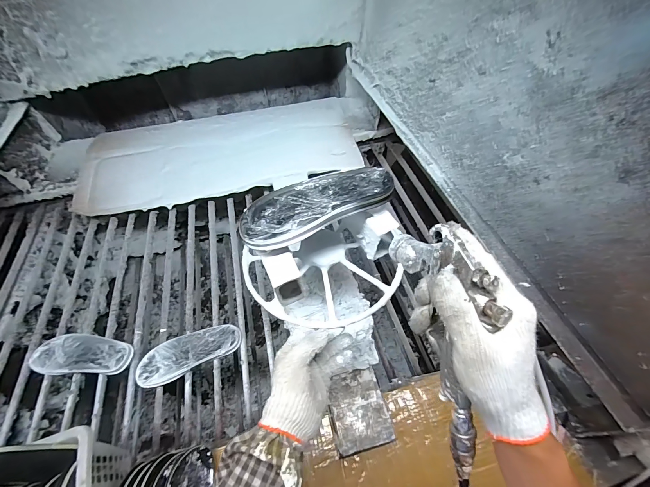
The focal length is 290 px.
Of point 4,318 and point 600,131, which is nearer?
point 600,131

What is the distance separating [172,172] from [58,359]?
69.3cm

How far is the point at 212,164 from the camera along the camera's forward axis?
112.9cm

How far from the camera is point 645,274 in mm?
383

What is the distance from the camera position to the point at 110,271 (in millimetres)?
1032

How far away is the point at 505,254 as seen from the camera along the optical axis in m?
0.628

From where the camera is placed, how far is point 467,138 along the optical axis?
0.670 m

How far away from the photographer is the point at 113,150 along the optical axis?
3.549 feet

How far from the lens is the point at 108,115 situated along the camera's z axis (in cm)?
152.4

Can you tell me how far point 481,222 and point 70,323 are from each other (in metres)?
1.351

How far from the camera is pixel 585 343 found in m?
0.501

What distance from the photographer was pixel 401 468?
536 millimetres

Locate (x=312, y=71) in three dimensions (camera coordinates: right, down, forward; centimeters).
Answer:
(-6.8, -94.9, 160.0)

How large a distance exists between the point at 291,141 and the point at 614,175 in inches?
37.43

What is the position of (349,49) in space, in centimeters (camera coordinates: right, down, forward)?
(9.7, -75.8, 113.1)

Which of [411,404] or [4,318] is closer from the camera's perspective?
[411,404]

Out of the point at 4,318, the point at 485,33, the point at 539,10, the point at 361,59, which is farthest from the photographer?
the point at 361,59

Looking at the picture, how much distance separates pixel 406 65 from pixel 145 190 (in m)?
0.970

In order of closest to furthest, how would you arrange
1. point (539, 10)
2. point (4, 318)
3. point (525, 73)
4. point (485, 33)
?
point (539, 10)
point (525, 73)
point (485, 33)
point (4, 318)

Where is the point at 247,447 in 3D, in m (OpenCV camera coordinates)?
(-0.085, 0.225, 0.320)

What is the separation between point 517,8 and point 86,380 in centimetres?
143.5

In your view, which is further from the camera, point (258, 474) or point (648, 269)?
point (648, 269)

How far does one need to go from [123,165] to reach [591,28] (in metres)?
1.289
